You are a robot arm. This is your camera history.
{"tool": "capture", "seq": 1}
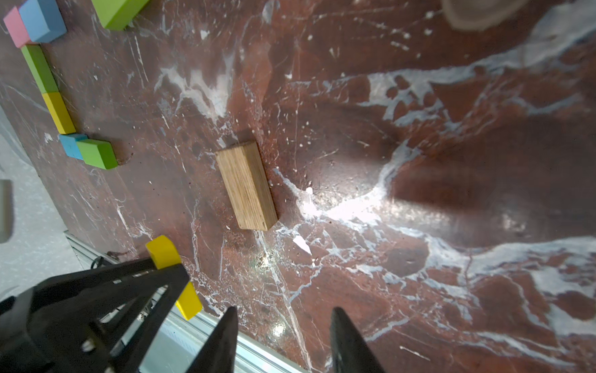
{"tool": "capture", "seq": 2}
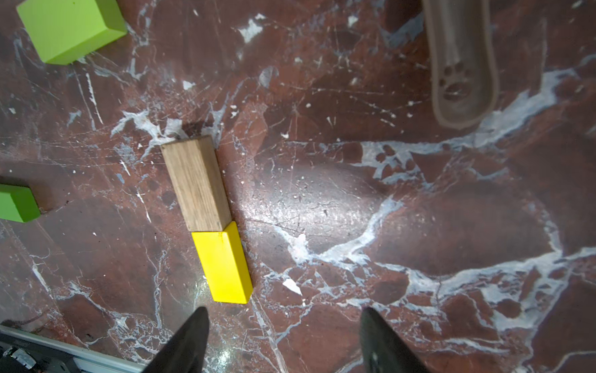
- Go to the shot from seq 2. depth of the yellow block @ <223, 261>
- 0.163m.
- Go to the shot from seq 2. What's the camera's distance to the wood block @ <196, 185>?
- 0.144m.
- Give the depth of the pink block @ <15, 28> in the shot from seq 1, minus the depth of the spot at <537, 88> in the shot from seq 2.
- 0.134m.
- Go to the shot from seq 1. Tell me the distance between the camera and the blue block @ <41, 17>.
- 0.206m.
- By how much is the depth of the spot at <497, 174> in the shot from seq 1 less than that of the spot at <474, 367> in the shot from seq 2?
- 0.065m.
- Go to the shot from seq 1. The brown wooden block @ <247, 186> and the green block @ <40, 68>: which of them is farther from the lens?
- The green block.
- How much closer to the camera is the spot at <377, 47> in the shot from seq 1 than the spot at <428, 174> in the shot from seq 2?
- 0.023m.
